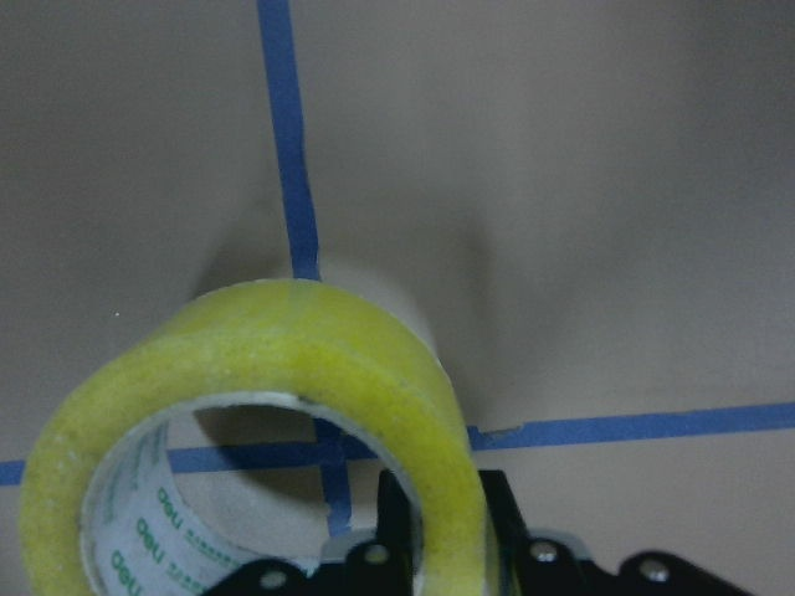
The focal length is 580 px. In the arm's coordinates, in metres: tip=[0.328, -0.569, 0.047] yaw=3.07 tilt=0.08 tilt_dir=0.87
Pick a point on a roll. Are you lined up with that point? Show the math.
Roll: pixel (108, 528)
Going straight down, the gripper lands at: (443, 507)
Gap right in the image ≈ -0.092 m
Gap up in the image ≈ -0.003 m
Image right, in the arm's axes = (cos(yaw), sin(yaw)) = (cos(3.07), sin(3.07)) = (-0.997, 0.072)
Image up, in the arm's axes = (-sin(yaw), cos(yaw)) = (-0.072, -0.997)
Move = gap right × image right + gap up × image up = -0.092 × (-0.997, 0.072) + (-0.003) × (-0.072, -0.997) = (0.092, -0.004) m
Goal = tip + move = (0.328, -0.569) + (0.092, -0.004) = (0.420, -0.573) m
Distance to move = √(0.092² + (-0.004)²) = 0.092 m
Lined up (within 0.02 m)? 0.092 ≥ 0.02, so no
